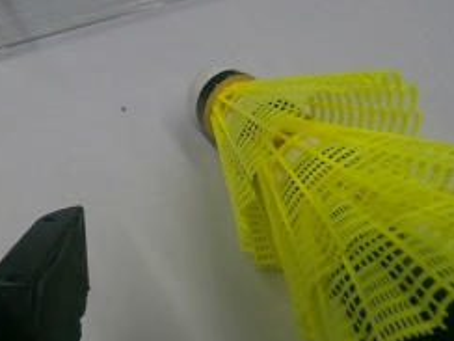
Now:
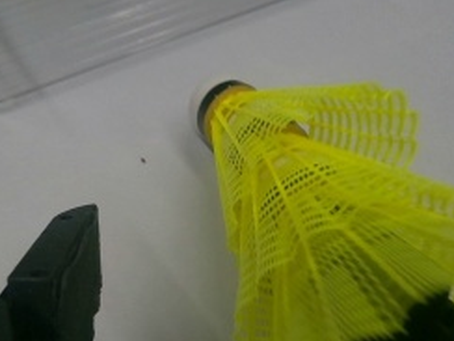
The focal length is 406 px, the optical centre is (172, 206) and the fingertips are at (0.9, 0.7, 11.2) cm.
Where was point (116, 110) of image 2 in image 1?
[104, 65]
